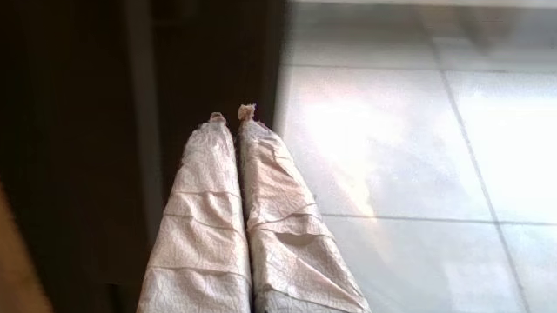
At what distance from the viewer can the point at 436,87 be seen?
1.641m

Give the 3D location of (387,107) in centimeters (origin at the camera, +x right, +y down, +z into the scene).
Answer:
(28.0, -13.0, 158.4)

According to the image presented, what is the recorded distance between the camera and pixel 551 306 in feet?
4.205

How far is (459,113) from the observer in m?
1.589

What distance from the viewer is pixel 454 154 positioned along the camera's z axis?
149.4cm

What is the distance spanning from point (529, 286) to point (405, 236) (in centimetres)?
26.9

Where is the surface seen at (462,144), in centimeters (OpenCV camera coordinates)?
(45.0, -2.9, 152.0)

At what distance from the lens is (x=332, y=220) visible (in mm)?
1335

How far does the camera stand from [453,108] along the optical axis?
62.87 inches

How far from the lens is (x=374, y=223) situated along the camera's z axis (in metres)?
1.341

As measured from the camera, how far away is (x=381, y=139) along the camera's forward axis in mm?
1509

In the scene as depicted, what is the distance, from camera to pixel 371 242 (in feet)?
4.287

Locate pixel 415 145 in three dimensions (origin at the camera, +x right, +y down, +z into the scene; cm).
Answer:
(33.4, -2.7, 150.4)
